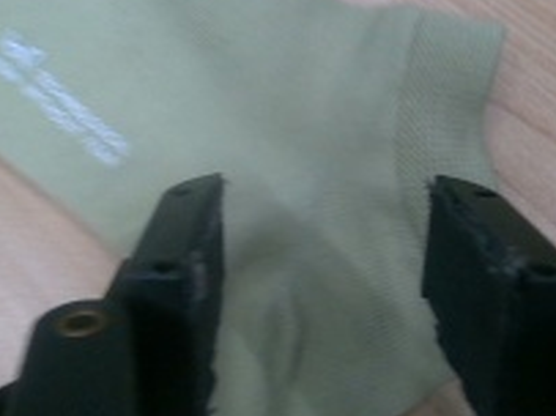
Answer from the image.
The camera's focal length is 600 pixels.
Calculate the distance from the sock @ (99, 36) to point (406, 283). Roughly is fine. Tell me briefly. -> roughly 4 inches
Depth check: is point (225, 387) in front of the sock @ (99, 36) from the camera's point of view? Yes or no? -> Yes.
From the camera, how far is point (488, 20)? Roughly is fine. Tell me briefly. -> Around 5 inches.
how far away is point (483, 20) from the camera in this shot
Roughly is fine. Tell me briefly. -> 5 inches, roughly.
